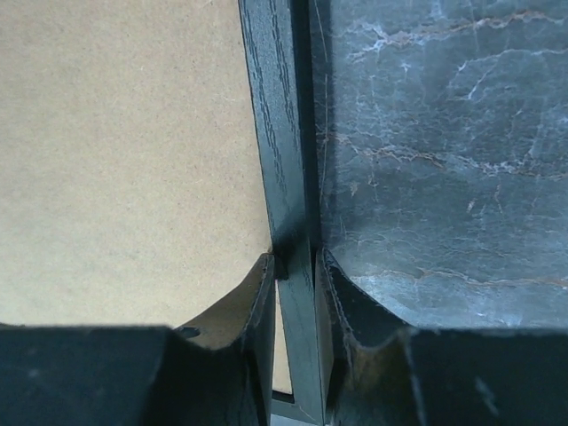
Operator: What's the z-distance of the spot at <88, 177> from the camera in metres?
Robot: ~0.163 m.
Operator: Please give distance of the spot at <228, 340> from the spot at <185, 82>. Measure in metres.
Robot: ~0.092 m.
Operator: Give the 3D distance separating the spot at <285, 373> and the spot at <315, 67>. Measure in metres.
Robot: ~0.148 m.
